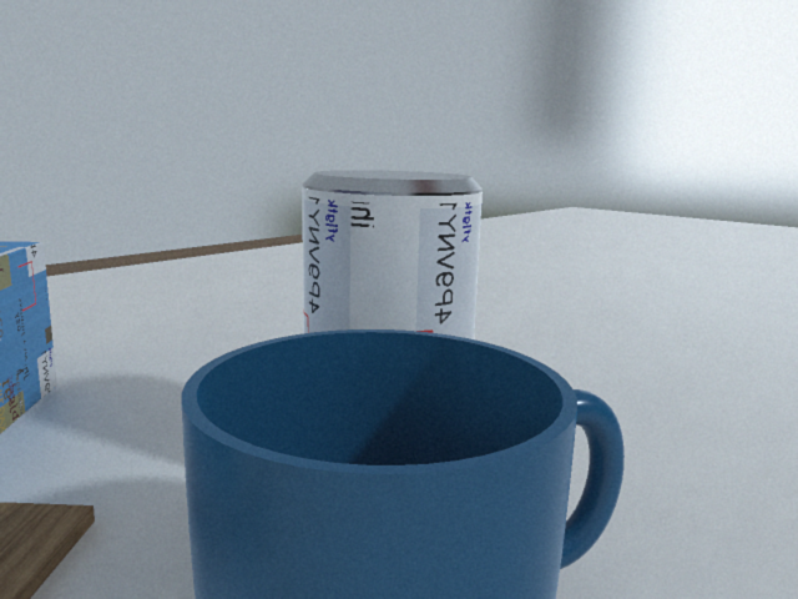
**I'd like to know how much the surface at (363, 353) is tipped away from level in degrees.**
90 deg.

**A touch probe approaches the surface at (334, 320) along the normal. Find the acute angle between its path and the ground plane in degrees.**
0 deg.

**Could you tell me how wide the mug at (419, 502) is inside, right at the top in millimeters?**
87 mm.

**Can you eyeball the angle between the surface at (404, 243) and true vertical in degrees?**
0 deg.

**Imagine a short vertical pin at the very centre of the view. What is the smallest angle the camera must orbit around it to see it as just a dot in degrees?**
77 deg.

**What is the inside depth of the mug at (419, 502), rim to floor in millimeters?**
73 mm.

